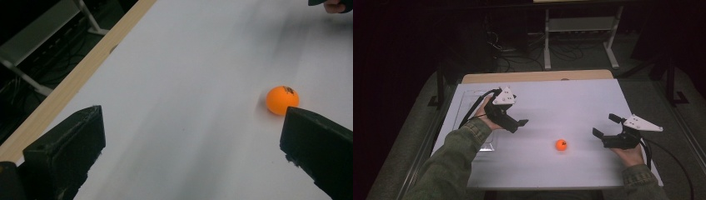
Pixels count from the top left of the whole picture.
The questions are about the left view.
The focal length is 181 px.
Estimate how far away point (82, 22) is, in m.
1.95
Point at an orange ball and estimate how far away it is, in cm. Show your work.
Pixel: (282, 100)
Opposite edges: (282, 86), (282, 115)
Size in pixels = 115 - 86 = 29 px
Actual size ~ 3.9 cm
Depth = focal length * actual size / size in pixels = 181 * 3.9 / 29 = 24.3 cm
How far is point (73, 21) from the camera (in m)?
1.88
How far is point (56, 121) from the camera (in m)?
0.34
